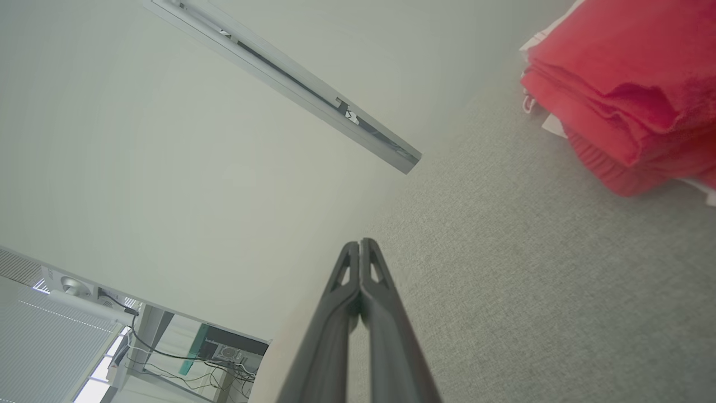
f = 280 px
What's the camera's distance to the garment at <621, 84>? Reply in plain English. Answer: Maybe 13.4 cm.
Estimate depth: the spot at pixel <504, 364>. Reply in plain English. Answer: 17.2 cm, roughly.
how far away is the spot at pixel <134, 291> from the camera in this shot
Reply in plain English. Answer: The spot at pixel <134, 291> sits about 97.6 cm away.
